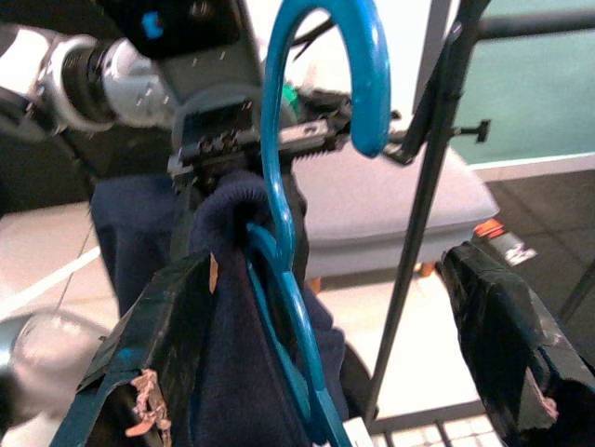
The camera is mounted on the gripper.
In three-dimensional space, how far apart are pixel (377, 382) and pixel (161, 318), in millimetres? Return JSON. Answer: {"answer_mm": 624}
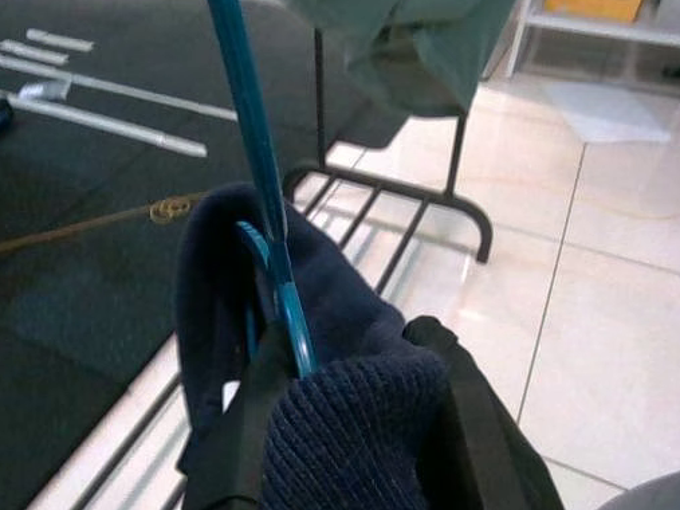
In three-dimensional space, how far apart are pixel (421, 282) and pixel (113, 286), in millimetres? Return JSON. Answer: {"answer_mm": 605}
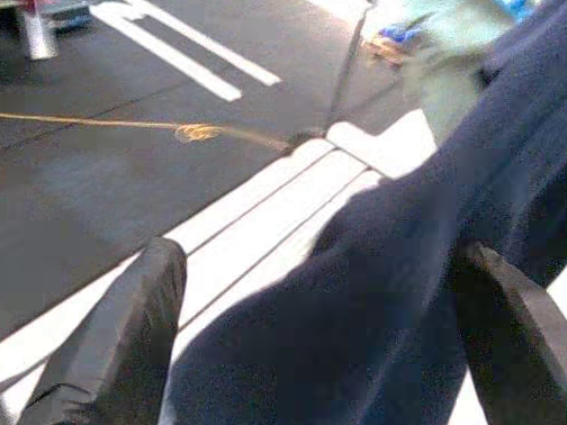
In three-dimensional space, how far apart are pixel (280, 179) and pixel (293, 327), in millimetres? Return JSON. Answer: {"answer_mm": 1101}
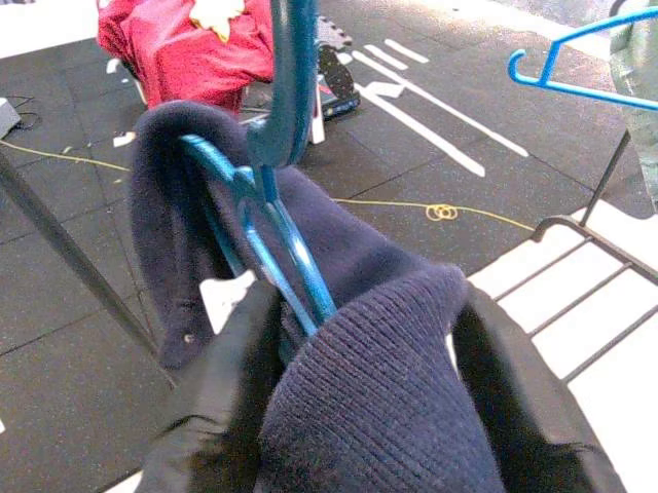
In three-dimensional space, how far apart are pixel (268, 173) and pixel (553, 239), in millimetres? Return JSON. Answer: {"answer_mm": 1204}
